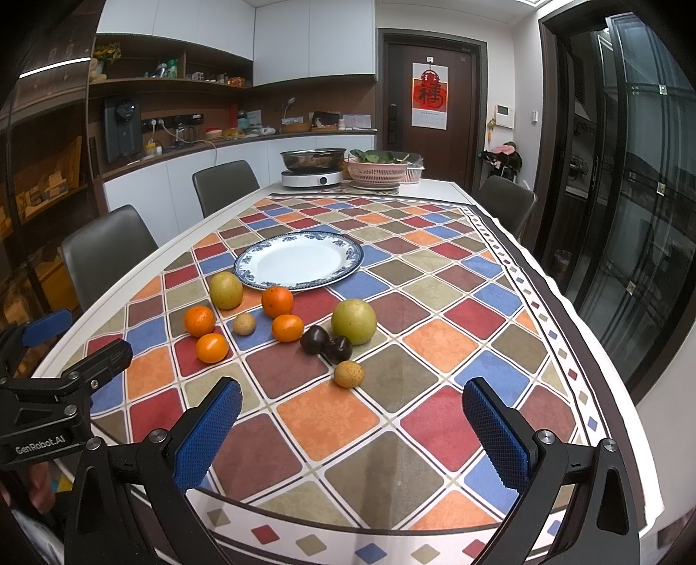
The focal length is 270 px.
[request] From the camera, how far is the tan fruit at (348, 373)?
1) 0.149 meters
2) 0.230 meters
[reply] 2
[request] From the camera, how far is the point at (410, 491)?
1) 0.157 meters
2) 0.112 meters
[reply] 1
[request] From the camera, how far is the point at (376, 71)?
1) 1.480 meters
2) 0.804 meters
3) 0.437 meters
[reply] 1
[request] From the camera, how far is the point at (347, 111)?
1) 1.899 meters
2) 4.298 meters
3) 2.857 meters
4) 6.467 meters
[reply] 1
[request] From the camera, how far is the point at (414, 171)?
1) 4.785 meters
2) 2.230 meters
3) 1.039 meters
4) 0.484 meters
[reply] 3
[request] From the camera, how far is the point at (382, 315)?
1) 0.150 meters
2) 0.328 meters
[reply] 2
